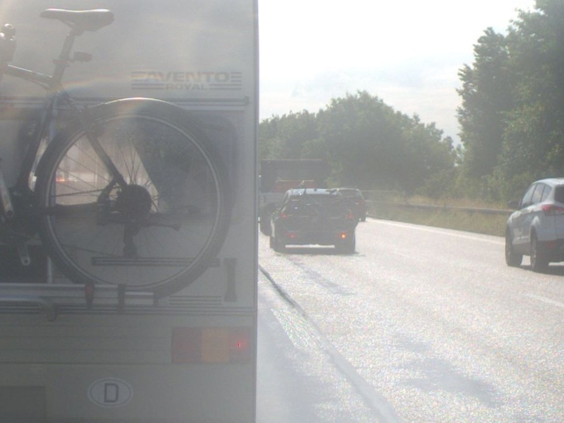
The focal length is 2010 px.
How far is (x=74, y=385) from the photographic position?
7354 millimetres

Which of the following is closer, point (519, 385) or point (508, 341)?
point (519, 385)

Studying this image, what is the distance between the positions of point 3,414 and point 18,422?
2.5 inches

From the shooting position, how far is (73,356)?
7339 millimetres

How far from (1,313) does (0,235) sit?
380mm

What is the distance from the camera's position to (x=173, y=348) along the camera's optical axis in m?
7.37

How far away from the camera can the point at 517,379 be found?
15.9 meters

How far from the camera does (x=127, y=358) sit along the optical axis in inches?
289

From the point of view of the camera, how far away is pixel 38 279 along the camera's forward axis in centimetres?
713

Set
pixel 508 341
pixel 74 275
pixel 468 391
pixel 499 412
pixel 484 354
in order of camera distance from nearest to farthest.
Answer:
pixel 74 275 < pixel 499 412 < pixel 468 391 < pixel 484 354 < pixel 508 341

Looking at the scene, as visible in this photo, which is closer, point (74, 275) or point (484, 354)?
point (74, 275)

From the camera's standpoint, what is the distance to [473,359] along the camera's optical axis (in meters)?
17.4

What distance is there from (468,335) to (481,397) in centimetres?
595

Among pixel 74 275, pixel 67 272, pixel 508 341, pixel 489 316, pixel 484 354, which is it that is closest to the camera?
pixel 74 275

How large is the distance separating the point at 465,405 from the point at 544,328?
7.17 metres

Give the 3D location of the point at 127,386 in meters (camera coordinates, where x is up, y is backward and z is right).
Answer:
(-0.64, -7.36, -0.57)

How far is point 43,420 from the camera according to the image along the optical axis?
24.4 feet

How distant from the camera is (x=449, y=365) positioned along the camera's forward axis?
53.9 ft

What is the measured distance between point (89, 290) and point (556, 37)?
65.0 meters

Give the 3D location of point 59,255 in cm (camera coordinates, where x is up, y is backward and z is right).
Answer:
(-15, -711, -79)

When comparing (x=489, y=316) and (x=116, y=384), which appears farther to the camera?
(x=489, y=316)

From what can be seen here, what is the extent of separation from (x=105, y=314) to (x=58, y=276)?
223 millimetres

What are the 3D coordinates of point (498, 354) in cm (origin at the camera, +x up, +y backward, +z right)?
(-127, -1808, 194)
